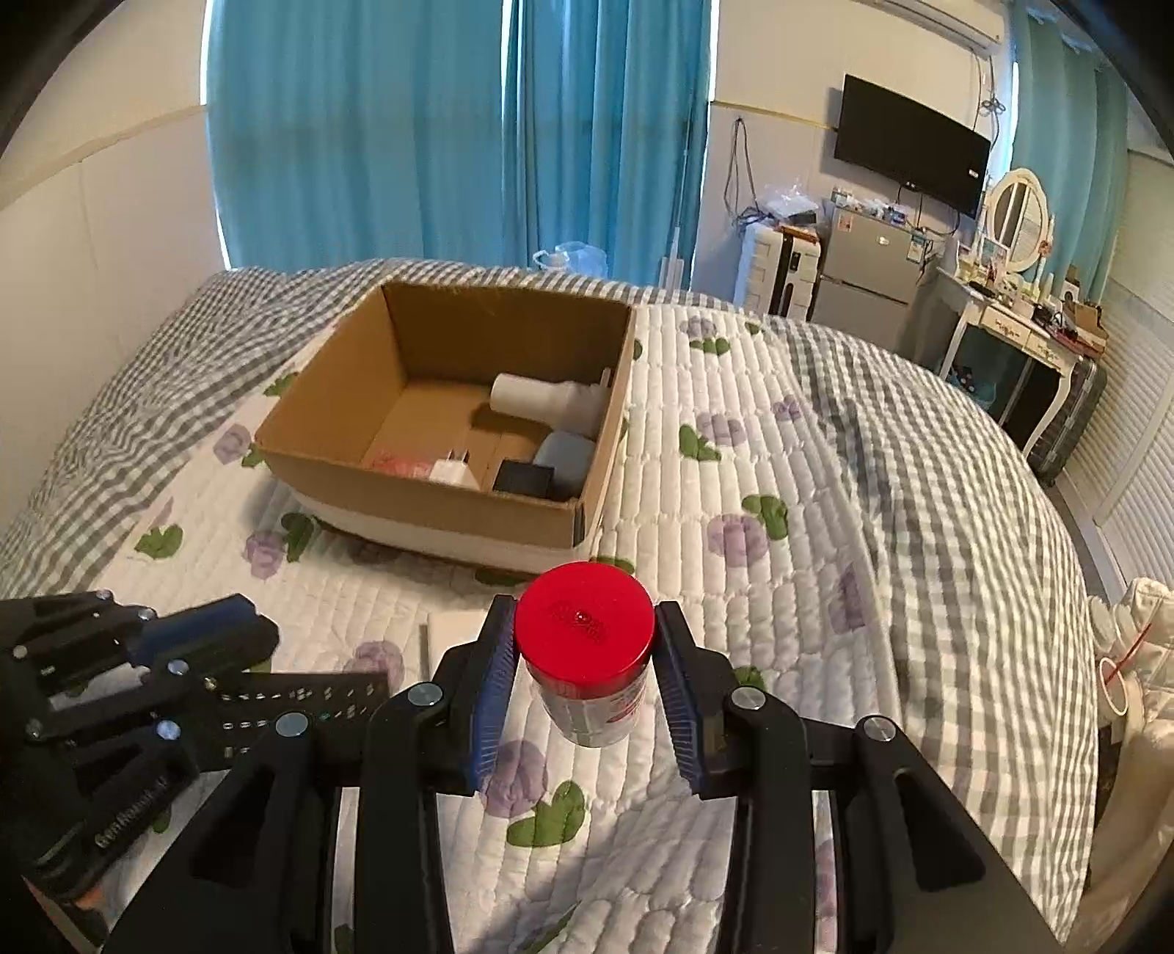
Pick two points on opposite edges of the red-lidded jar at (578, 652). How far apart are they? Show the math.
True size ≈ 3.1 cm
Endpoints: (516, 642), (646, 663)
Size in pixels = √((646 - 516)² + (663 - 642)²) = 132 px
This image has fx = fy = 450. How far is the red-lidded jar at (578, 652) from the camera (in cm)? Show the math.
Distance from the camera = focal length · true size / size in pixels = 450 · 3.1 / 132 = 10.6 cm
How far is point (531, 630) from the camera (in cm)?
10.5
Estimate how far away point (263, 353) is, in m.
0.38
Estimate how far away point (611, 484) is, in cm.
34.4
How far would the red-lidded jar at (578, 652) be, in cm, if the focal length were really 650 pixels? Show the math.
Distance from the camera = focal length · true size / size in pixels = 650 · 3.1 / 132 = 15.3 cm
